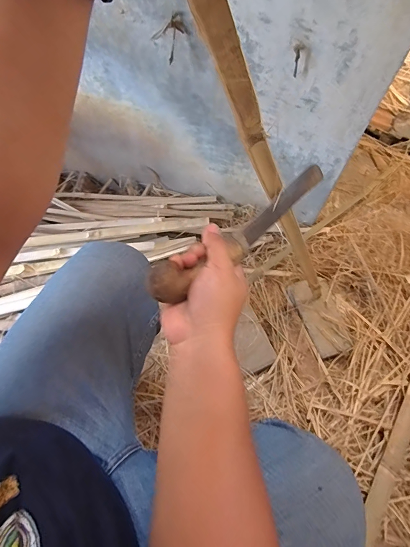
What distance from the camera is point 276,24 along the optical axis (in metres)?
0.537

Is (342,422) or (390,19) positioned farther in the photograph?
(342,422)

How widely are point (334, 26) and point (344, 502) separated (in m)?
0.695

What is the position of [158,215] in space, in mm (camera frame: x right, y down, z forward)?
(-137, -178, 953)

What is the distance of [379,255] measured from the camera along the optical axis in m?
0.884

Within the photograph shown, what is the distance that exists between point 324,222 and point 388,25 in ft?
1.810

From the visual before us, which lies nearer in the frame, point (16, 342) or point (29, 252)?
point (16, 342)

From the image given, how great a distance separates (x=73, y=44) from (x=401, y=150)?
1343 millimetres

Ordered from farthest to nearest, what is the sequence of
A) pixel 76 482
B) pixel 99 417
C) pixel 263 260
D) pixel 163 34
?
pixel 263 260 > pixel 163 34 > pixel 99 417 > pixel 76 482

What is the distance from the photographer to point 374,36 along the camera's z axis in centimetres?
51.0

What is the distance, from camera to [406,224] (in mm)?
982

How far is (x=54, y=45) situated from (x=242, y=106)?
164 millimetres

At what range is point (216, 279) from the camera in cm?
30.0

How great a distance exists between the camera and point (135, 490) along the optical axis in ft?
1.331

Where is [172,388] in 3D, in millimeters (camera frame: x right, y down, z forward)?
(-28, 100, 295)

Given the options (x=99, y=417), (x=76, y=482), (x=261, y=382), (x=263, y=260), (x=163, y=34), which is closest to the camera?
(x=76, y=482)

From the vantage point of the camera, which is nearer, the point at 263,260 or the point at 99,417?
the point at 99,417

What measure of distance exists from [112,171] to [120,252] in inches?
25.00

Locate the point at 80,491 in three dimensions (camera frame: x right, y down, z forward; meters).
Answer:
(-0.118, 0.206, 0.331)

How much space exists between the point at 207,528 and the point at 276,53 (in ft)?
2.329

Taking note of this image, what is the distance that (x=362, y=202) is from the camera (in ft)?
3.458

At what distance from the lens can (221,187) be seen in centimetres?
94.7

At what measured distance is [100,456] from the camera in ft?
1.377
